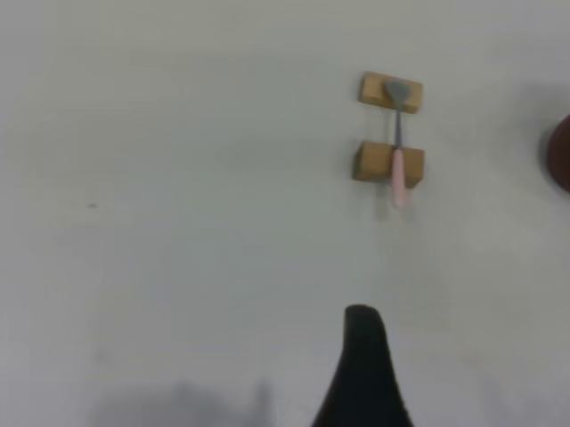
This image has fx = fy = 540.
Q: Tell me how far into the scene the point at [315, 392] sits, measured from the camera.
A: 46.8 cm.
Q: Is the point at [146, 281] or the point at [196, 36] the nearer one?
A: The point at [146, 281].
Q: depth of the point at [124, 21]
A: 57.5 cm.
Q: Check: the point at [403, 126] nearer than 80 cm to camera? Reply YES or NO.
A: YES.
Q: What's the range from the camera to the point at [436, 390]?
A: 48.1 cm.
